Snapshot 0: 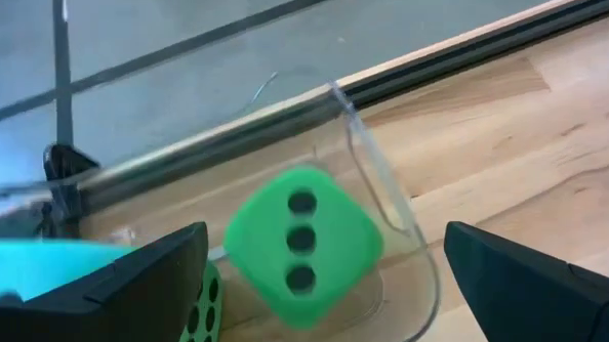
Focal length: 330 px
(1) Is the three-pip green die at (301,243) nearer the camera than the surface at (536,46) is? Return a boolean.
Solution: true
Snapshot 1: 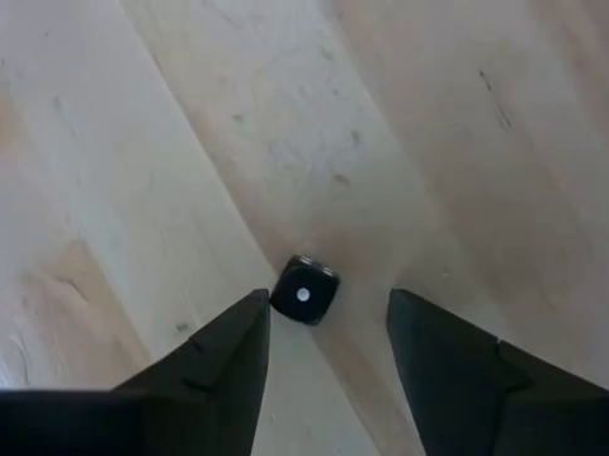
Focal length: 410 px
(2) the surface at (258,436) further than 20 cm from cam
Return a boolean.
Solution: false
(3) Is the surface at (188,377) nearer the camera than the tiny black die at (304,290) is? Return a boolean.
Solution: true
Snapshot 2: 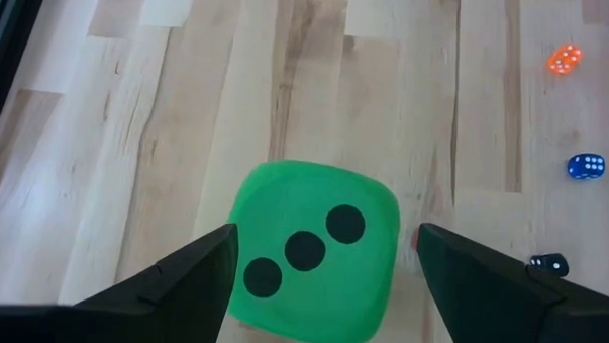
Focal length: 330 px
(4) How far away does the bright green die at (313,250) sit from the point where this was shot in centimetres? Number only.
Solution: 14.2
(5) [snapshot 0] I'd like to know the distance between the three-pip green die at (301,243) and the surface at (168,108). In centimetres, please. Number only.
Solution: 136.0
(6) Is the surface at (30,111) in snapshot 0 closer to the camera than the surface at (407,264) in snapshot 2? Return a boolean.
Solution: false
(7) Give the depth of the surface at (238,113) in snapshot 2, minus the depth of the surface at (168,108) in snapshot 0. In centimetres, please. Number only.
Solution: -113.1
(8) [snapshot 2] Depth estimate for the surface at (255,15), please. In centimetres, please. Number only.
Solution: 26.9
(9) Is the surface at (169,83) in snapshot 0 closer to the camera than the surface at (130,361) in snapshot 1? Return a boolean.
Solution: false
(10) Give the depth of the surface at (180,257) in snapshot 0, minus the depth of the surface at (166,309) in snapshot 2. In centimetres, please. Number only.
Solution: 2.6
